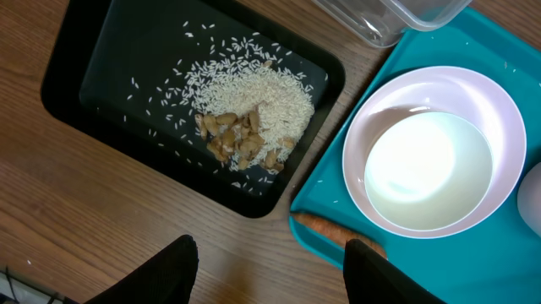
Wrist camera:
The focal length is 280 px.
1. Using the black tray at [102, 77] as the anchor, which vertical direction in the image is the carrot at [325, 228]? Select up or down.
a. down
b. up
a
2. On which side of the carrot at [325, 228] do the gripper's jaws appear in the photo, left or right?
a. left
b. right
a
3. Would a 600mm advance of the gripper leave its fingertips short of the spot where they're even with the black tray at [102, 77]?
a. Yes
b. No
b
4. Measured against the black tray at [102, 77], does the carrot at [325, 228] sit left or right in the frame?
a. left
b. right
b
